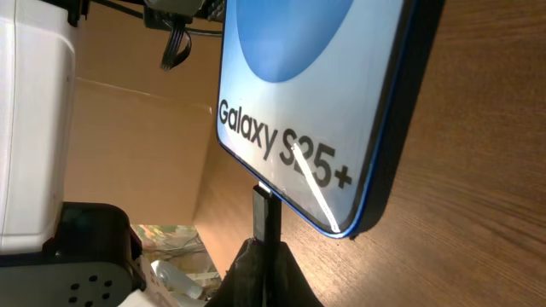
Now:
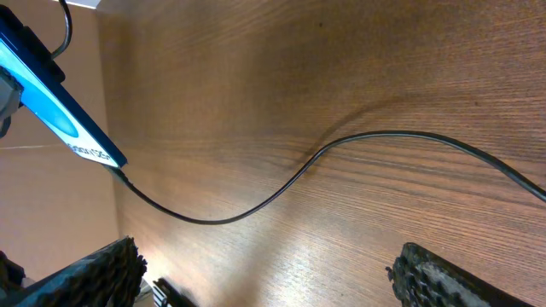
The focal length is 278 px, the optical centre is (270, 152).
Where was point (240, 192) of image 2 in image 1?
[405, 240]
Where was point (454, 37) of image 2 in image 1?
out of view
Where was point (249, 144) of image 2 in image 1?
[451, 189]
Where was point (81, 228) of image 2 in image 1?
[167, 186]
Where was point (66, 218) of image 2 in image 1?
[157, 172]
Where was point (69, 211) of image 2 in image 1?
[162, 166]
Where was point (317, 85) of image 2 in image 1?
out of view
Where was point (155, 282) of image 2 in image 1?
[228, 273]
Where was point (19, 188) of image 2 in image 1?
[130, 132]
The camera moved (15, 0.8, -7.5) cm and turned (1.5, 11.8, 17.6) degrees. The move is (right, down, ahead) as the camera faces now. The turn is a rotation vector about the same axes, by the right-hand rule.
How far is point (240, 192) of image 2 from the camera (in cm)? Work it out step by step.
Same point in image 1: (405, 240)
Lens distortion: small
Without the rotation = (405, 240) rotated by (-1.5, -11.8, -17.6) degrees = (360, 207)
Disparity in x = 360 - 240 = 120 px
Pixels from centre = 360 - 270 = 90 px
Depth = (focal length × move right - pixels from centre × move ahead) / disparity = (278 × 15 - 90 × (-7.5)) / 120 = (4170 - (-675)) / 120 = 4845 / 120 = 40.4 cm
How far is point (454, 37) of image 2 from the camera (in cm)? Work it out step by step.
Same point in image 1: out of view, so can't triangulate
Depth by eye ≈ 19.4 cm
